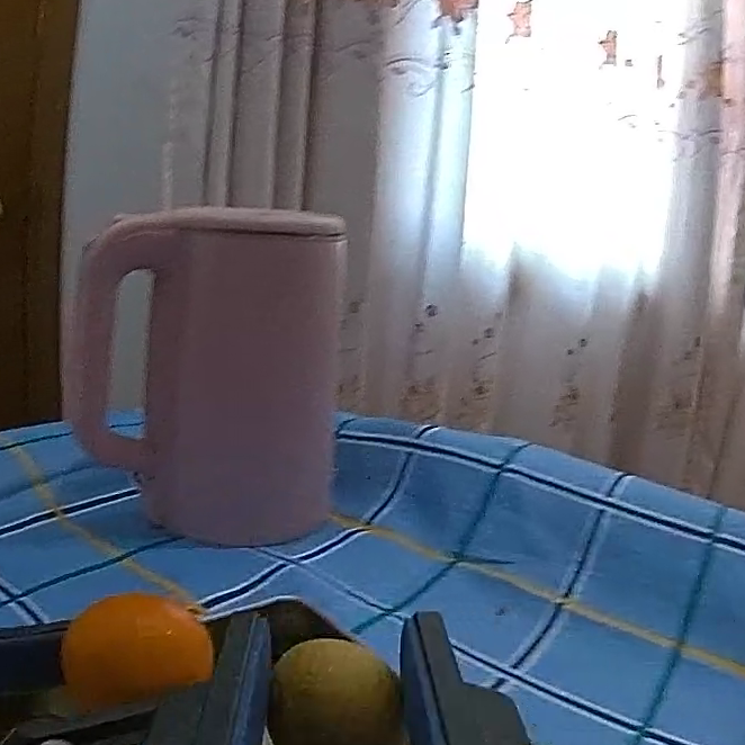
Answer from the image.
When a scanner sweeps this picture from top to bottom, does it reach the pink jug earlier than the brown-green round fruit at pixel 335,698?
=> yes
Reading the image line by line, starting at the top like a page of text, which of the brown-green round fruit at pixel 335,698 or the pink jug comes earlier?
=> the pink jug
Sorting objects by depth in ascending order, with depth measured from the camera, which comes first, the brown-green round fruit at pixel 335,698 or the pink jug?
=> the brown-green round fruit
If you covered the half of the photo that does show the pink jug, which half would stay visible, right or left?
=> right
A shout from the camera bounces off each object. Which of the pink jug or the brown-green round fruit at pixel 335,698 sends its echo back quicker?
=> the brown-green round fruit
